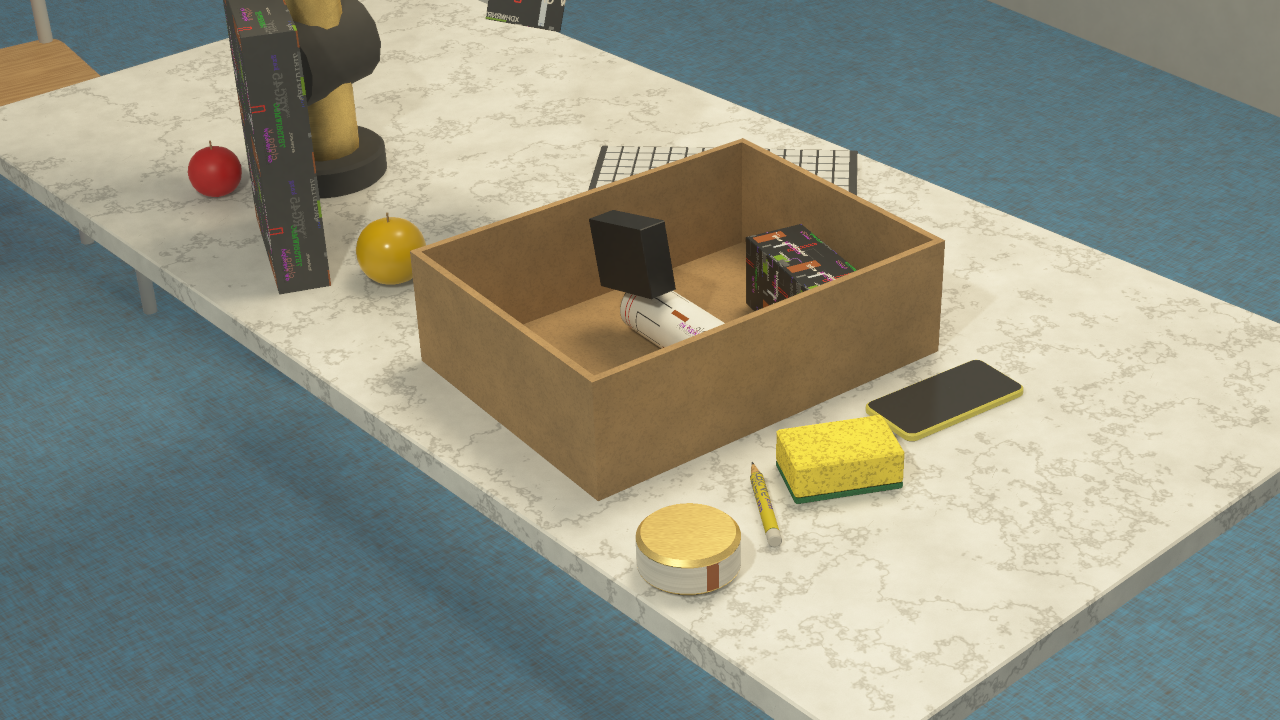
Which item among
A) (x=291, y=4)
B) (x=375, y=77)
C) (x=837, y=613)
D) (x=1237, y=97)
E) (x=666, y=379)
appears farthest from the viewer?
(x=1237, y=97)

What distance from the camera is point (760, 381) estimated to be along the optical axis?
1637 millimetres

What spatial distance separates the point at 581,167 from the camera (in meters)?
2.15

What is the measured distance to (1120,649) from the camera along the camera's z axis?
2.73 metres

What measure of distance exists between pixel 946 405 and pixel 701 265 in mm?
362

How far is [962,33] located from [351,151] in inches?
120.73

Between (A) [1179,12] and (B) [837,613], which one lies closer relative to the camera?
(B) [837,613]

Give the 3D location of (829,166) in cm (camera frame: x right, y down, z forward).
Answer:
(21.6, -22.0, 209.5)

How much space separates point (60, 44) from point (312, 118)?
1.87 metres

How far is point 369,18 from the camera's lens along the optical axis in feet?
6.83

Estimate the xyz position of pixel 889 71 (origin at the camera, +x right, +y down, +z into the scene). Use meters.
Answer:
(0.634, -0.733, 4.669)

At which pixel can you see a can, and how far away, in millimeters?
[688,549], 1456 millimeters

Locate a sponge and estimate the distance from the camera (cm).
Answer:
(839, 459), 155.2 cm

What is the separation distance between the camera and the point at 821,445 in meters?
1.57

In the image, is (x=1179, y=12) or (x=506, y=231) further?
(x=1179, y=12)

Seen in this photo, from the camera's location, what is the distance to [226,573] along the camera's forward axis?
2.96 metres

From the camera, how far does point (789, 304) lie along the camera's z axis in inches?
63.71

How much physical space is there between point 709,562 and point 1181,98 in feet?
11.06

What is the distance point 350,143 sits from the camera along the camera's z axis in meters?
2.12
